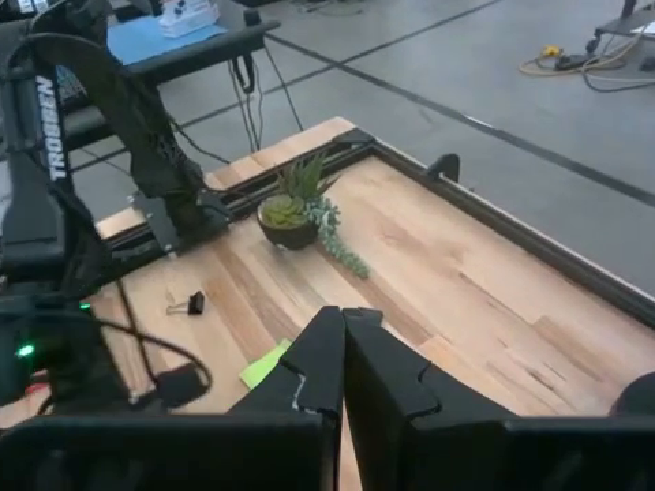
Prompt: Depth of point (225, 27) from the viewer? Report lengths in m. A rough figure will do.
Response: about 1.11 meters

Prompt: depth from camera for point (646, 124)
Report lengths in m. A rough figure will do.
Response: about 2.40 meters

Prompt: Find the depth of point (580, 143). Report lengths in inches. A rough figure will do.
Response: about 93 inches

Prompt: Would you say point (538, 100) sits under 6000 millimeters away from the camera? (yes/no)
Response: yes

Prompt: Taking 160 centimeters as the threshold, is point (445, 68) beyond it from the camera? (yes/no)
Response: yes

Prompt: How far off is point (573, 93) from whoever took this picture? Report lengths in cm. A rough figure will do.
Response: about 274 centimeters

